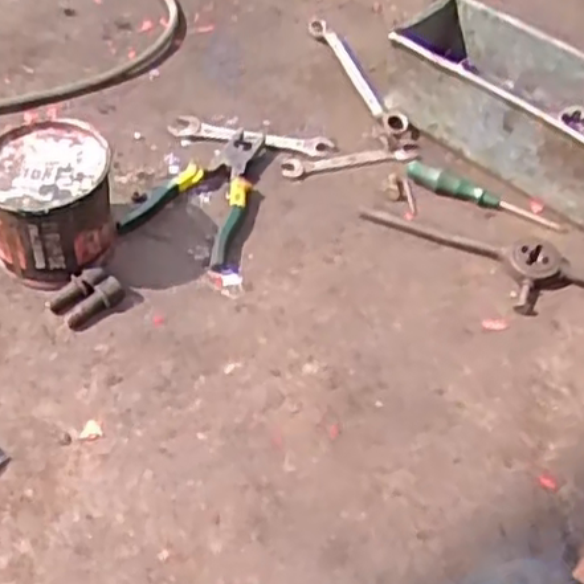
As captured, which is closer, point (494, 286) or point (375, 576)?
point (375, 576)

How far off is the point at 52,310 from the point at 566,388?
452 mm

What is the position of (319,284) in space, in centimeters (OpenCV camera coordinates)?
(2.5, -0.7, 80.4)

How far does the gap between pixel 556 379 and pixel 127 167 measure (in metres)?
0.46

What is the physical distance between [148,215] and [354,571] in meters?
0.39

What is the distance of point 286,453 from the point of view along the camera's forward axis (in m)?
0.67

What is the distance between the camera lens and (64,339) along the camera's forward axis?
736 millimetres

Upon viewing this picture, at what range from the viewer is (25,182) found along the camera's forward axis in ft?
2.39

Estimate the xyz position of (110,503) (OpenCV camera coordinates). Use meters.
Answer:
(-0.140, 0.164, 0.646)

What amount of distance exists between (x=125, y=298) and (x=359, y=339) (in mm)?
213

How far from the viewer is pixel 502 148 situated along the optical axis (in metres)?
0.86

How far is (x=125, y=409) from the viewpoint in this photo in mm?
699

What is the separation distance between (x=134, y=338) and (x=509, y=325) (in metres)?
0.33

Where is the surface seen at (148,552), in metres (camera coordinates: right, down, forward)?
(-0.107, 0.195, 0.623)

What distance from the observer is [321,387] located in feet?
2.35

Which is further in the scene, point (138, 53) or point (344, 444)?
point (138, 53)

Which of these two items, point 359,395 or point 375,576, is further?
point 359,395

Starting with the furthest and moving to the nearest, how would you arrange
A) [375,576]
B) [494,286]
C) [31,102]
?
[31,102] → [494,286] → [375,576]

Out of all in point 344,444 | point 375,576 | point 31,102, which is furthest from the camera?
point 31,102

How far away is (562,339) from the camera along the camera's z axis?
77.5 cm

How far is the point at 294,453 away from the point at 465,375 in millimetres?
170

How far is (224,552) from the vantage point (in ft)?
2.04

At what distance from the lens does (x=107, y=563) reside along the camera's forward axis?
0.62 metres
